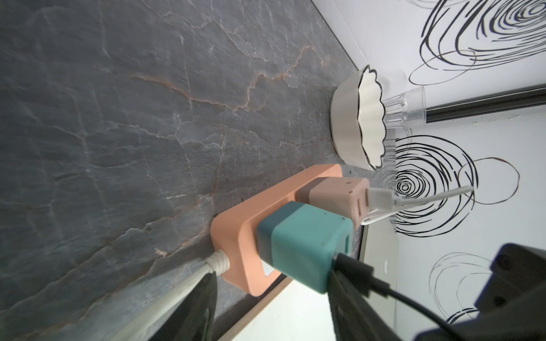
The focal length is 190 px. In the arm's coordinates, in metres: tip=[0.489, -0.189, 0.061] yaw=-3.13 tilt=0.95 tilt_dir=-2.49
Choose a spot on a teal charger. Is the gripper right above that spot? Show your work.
Teal charger: at (304, 233)
Going straight down, the gripper lands at: (232, 263)
Offset right in the image ≈ 0.017 m
Offset up in the image ≈ 0.020 m
Image right, in the arm's axes = (cos(yaw), sin(yaw)) = (cos(-3.13), sin(-3.13)) = (-1.000, -0.012)
Image up, in the arm's axes = (-sin(yaw), cos(yaw)) = (0.012, -1.000)
Move = offset right * image right + offset up * image up = 0.017 * (-1.000, -0.012) + 0.020 * (0.012, -1.000) = (-0.017, -0.020) m
New position = tip + move = (0.489, -0.189) + (-0.017, -0.020) = (0.472, -0.209) m
Length of the move = sqrt((-0.017)^2 + (-0.020)^2) = 0.026 m
Lined up (within 0.02 m)? 0.026 >= 0.02, so no
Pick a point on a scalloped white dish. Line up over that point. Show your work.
Scalloped white dish: at (357, 109)
Going straight down, the gripper lands at: (232, 263)
Offset right in the image ≈ 0.169 m
Offset up in the image ≈ 0.127 m
Image right, in the arm's axes = (cos(yaw), sin(yaw)) = (cos(-3.13), sin(-3.13)) = (-1.000, -0.012)
Image up, in the arm's axes = (-sin(yaw), cos(yaw)) = (0.012, -1.000)
Move = offset right * image right + offset up * image up = 0.169 * (-1.000, -0.012) + 0.127 * (0.012, -1.000) = (-0.167, -0.129) m
New position = tip + move = (0.489, -0.189) + (-0.167, -0.129) = (0.322, -0.318) m
Length of the move = sqrt((-0.167)^2 + (-0.129)^2) = 0.211 m
Lined up before the move (within 0.02 m)? 0.211 >= 0.02, so no
